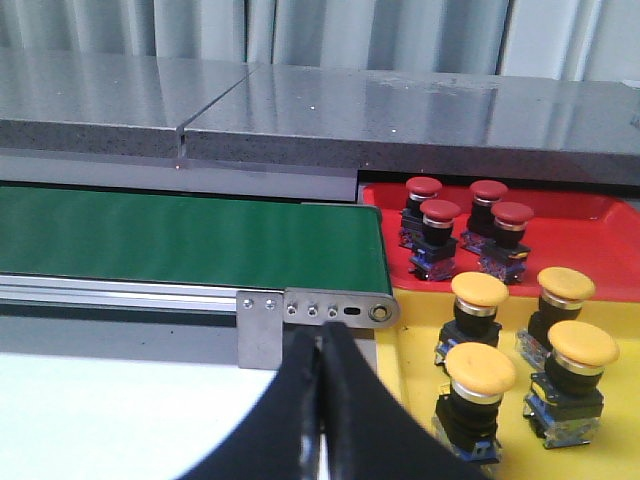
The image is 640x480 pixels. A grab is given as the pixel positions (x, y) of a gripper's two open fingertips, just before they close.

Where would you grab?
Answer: [[533, 337], [613, 422]]

